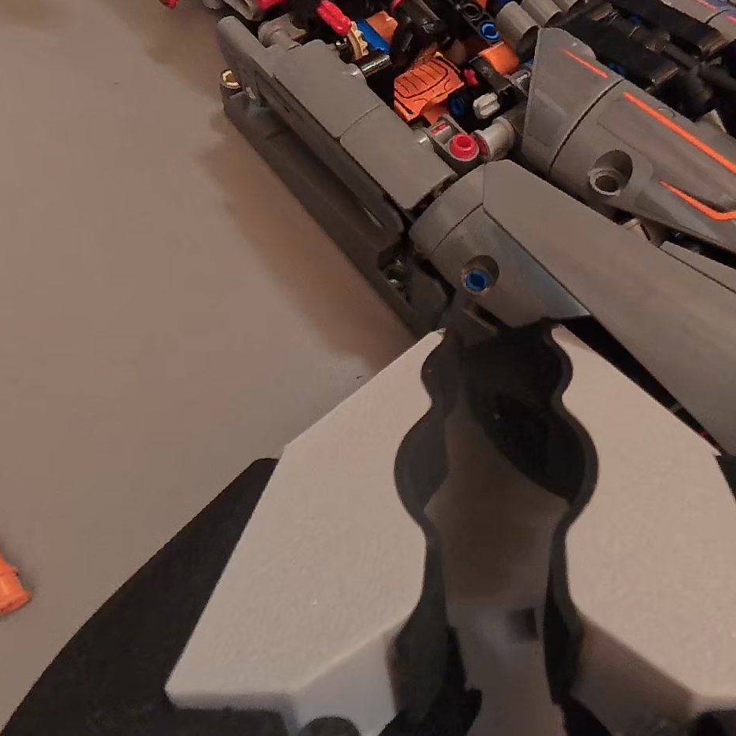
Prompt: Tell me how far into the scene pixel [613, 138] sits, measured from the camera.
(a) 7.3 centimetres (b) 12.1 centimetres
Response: b

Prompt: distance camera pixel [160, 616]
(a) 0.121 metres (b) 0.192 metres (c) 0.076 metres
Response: c

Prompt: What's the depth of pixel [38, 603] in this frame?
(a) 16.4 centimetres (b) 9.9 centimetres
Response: a

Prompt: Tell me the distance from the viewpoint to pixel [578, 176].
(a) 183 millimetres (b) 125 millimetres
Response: b

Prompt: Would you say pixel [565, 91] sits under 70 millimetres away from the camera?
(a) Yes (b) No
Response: b

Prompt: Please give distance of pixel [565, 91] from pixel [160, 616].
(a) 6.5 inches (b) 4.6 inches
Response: b

